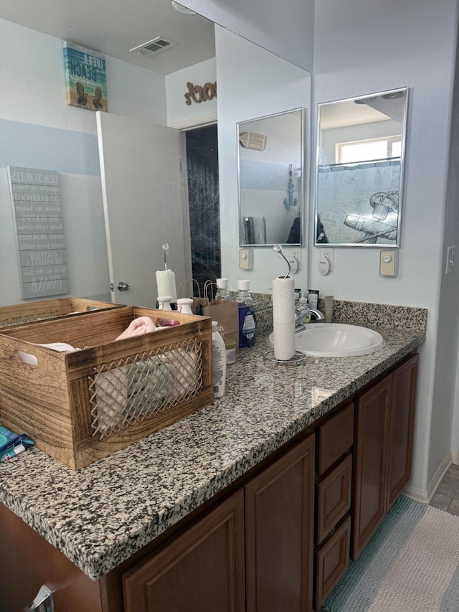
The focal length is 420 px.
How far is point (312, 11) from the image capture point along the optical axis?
201 cm

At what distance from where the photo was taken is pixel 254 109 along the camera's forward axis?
6.12 feet

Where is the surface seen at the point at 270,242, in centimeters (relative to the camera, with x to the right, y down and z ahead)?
(19, -30, 203)

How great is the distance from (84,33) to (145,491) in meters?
1.13

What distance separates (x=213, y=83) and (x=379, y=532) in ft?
6.54

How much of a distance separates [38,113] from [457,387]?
2.36 m

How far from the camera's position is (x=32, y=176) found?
104cm

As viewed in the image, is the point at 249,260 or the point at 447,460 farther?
the point at 447,460

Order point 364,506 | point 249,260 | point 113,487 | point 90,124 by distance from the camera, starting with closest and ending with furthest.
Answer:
1. point 113,487
2. point 90,124
3. point 364,506
4. point 249,260

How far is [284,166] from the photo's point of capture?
206 cm

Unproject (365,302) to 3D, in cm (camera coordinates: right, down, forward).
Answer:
(67, -2, 210)

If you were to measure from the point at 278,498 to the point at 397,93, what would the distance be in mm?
1709

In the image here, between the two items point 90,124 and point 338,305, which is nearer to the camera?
point 90,124

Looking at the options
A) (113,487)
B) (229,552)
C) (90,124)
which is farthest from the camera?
(90,124)

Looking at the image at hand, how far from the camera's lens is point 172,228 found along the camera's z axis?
1.43 metres

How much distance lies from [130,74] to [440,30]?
1.32 metres

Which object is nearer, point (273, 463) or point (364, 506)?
point (273, 463)

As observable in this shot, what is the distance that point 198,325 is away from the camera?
1.08 metres

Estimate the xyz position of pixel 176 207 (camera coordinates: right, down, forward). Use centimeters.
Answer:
(-18, -33, 143)

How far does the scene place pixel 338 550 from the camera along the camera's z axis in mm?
1472

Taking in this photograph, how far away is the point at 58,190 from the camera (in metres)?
1.10

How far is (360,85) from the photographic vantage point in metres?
1.94

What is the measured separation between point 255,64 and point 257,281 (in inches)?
36.6
